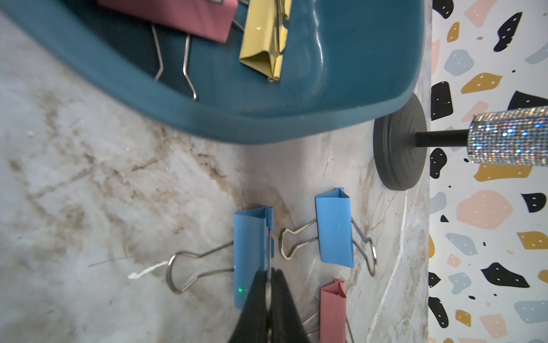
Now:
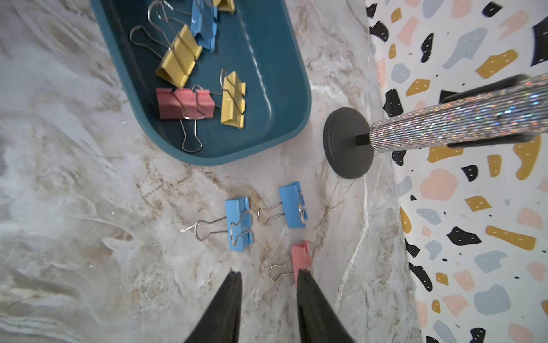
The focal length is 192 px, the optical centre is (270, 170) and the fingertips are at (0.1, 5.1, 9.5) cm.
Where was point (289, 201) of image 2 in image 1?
[330, 221]
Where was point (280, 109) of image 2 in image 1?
[343, 63]
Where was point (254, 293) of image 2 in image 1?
out of view
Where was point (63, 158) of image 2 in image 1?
out of view
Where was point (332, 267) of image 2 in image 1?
[363, 311]
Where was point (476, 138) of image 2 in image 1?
out of view
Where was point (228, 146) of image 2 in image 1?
[246, 109]
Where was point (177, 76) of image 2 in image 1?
out of view
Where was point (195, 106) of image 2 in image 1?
[196, 1]
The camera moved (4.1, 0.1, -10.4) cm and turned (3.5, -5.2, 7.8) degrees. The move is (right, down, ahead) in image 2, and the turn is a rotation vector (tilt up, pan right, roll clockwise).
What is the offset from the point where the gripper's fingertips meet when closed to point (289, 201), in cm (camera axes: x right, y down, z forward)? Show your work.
In image 1: (330, 221)
Lens distortion: small
Corrected for the turn = (330, 221) rotated by (-3.5, 5.2, -7.8) degrees = (359, 225)
Parallax in x = 359 - 289 = 70 px
Pixels from centre = 359 - 270 = 89 px
Depth = (focal length · move right - pixels from centre · move ahead) / parallax = (192 · 4.1 - 89 · (-10.4)) / 70 = (787.2 - (-925.6)) / 70 = 1712.8 / 70 = 24.5 cm
Right of the camera ≈ 2.5 cm
Down from the camera ≈ 3.7 cm
From the fingertips = (right, down, depth) - fingertips = (2.5, 3.7, 24.5) - (0.1, 5.1, 9.5) = (2.4, -1.4, 15.0) cm
Is that point where the fingertips would close? no
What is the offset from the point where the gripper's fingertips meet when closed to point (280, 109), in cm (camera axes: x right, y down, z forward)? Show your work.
In image 1: (343, 63)
Lens distortion: small
Corrected for the turn = (343, 63) rotated by (-3.5, 5.2, -7.8) degrees = (346, 64)
Parallax in x = 346 - 280 = 66 px
Pixels from centre = 346 - 270 = 76 px
Depth = (focal length · move right - pixels from centre · move ahead) / parallax = (192 · 4.1 - 76 · (-10.4)) / 66 = (787.2 - (-790.4)) / 66 = 1577.6 / 66 = 23.9 cm
Right of the camera ≈ 1.3 cm
Down from the camera ≈ -7.0 cm
From the fingertips = (right, down, depth) - fingertips = (1.3, -7.0, 23.9) - (0.1, 5.1, 9.5) = (1.2, -12.1, 14.4) cm
Is that point where the fingertips would close? no
